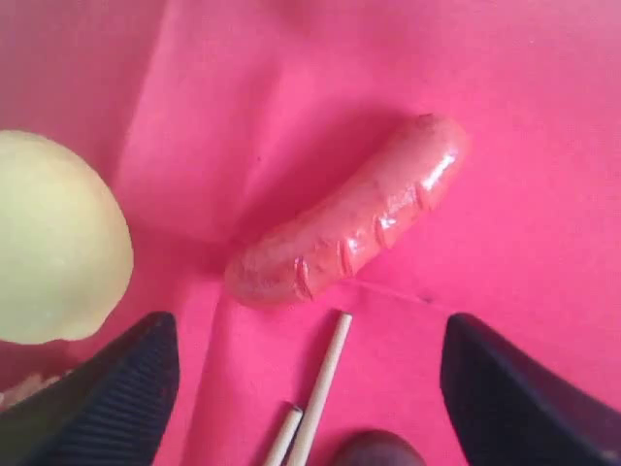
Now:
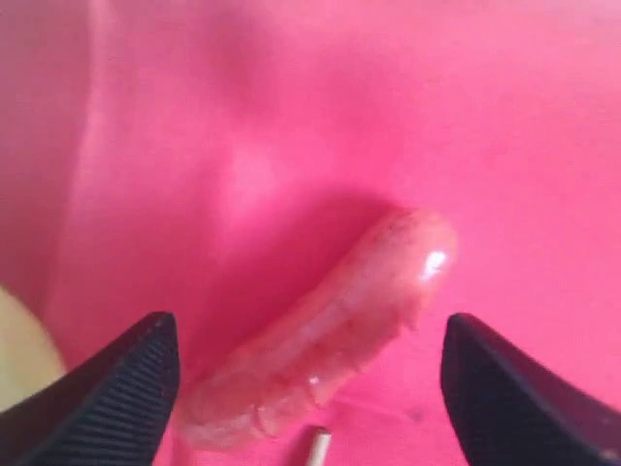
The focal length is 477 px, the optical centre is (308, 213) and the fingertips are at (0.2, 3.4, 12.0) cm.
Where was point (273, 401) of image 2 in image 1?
[315, 261]
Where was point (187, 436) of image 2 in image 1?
[237, 292]
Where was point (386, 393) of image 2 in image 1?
[403, 280]
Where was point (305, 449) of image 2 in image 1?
[329, 329]
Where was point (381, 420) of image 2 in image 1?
[398, 304]
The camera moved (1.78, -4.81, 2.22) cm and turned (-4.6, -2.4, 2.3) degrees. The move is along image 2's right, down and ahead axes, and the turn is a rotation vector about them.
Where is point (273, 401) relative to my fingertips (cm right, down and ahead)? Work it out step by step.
Match in image 1: (315, 261)
Lens distortion: small
Without the rotation = (315, 261) rotated by (4.6, 2.4, -2.3) degrees = (336, 222)
Shift in y = 222 - 401 = -179 px
Pixels from centre = 222 - 213 = 9 px
Depth = (focal length * move down - pixels from centre * move ahead) / shift = (477 * (-4.81) - 9 * 2.22) / (-179) = (-2294.37 - 19.98) / (-179) = -2314.35 / (-179) = 12.9 cm
Right of the camera = (x - centre x) * depth / focal length = (273 - 308) * 12.9 / 477 = -0.9 cm
Down from the camera = (y - centre y) * depth / focal length = (401 - 213) * 12.9 / 477 = 5.1 cm
From the fingertips = (right, down, depth) - fingertips = (-0.9, 5.1, 12.9) - (0.2, 3.4, 12.0) = (-1.1, 1.7, 0.9) cm
Is that point where the fingertips would close? no
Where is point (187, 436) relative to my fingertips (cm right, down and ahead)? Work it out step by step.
Match in image 1: (237, 292)
Lens distortion: small
Without the rotation = (237, 292) rotated by (4.6, 2.4, -2.3) degrees = (260, 255)
Shift in y = 255 - 436 = -181 px
Pixels from centre = 255 - 213 = 42 px
Depth = (focal length * move down - pixels from centre * move ahead) / shift = (477 * (-4.81) - 42 * 2.22) / (-181) = (-2294.37 - 93.24) / (-181) = -2387.61 / (-181) = 13.2 cm
Right of the camera = (x - centre x) * depth / focal length = (187 - 308) * 13.2 / 477 = -3.3 cm
Down from the camera = (y - centre y) * depth / focal length = (436 - 213) * 13.2 / 477 = 6.2 cm
From the fingertips = (right, down, depth) - fingertips = (-3.3, 6.2, 13.2) - (0.2, 3.4, 12.0) = (-3.5, 2.8, 1.2) cm
Is that point where the fingertips would close? no
